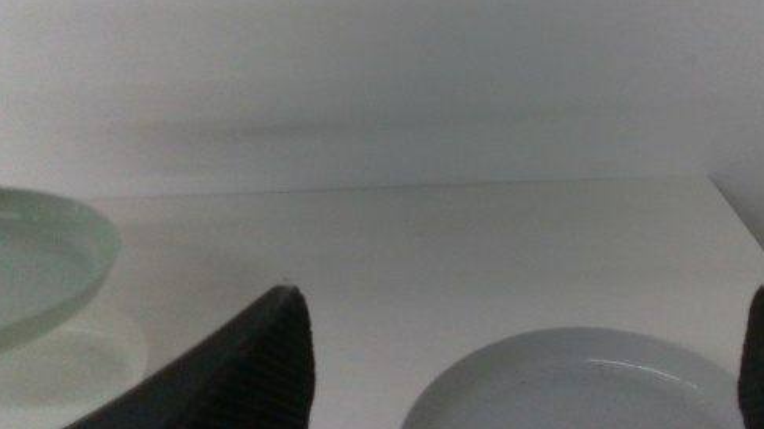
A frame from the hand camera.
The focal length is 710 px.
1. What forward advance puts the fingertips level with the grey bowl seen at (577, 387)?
Roughly 223 mm ahead of the tips.
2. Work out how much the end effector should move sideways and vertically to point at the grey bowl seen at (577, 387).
42 mm to the right and 183 mm down.
